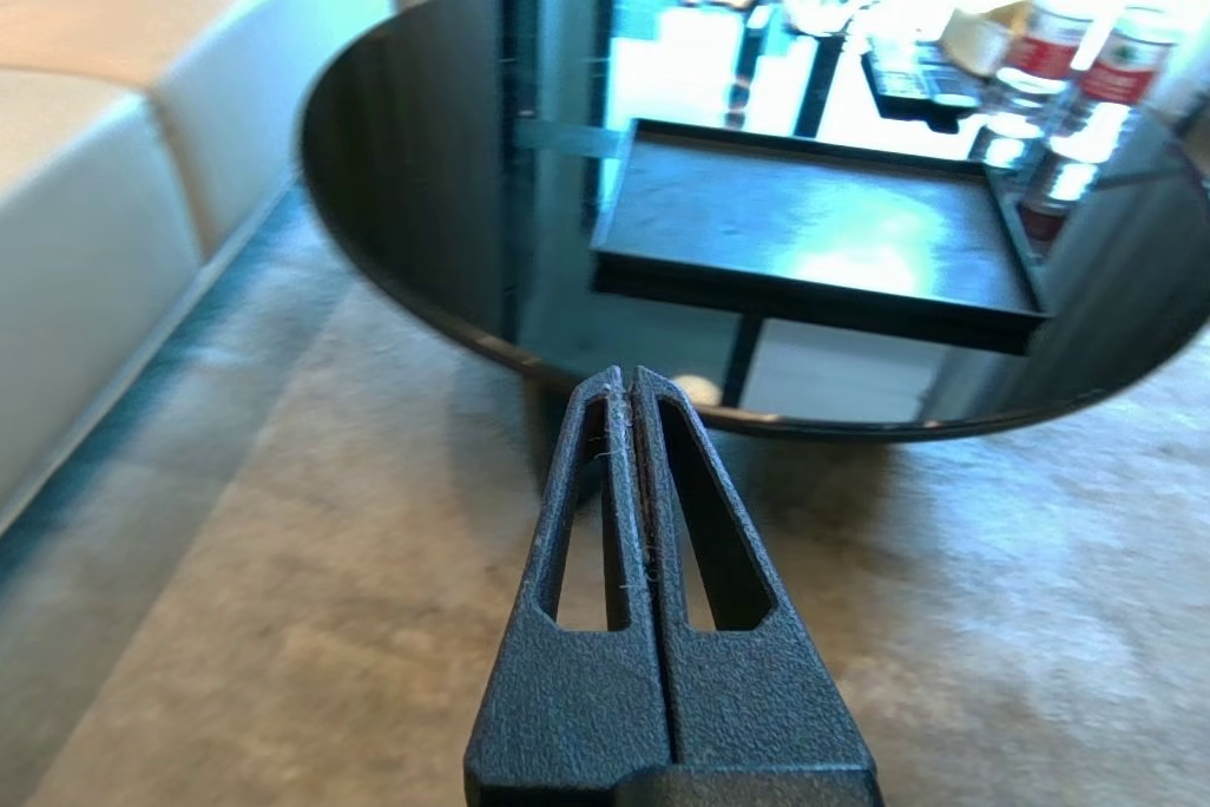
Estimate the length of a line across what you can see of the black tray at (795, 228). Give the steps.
Actual size ≈ 35.7 cm
Opposite edges: (612, 202), (1031, 263)
Size in the image = sqrt((1031 - 612)^2 + (263 - 202)^2) = 423 px
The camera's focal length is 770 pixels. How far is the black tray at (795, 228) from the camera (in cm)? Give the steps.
Distance = focal length * actual size / size in the image = 770 * 35.7 / 423 = 65.0 cm
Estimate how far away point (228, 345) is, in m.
1.19
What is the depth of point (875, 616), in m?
0.91
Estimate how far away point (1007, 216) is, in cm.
68.8
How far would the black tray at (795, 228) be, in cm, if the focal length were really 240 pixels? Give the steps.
Distance = focal length * actual size / size in the image = 240 * 35.7 / 423 = 20.3 cm
